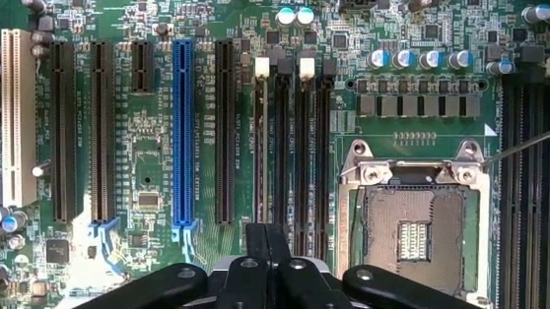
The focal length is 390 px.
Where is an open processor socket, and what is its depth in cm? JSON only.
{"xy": [412, 234], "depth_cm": 19.4}
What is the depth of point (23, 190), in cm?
18.6
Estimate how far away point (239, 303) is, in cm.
8.6
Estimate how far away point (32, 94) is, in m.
0.19
